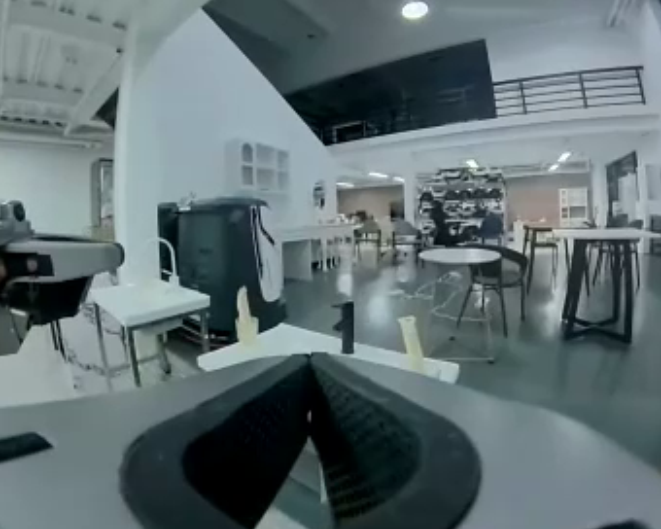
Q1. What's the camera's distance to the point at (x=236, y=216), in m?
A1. 1.99 m

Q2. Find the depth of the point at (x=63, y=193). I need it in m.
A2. 3.69 m

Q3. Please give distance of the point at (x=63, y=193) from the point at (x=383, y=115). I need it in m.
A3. 7.48 m

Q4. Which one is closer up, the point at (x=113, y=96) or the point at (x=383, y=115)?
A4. the point at (x=113, y=96)

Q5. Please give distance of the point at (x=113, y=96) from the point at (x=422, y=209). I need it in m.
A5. 6.21 m

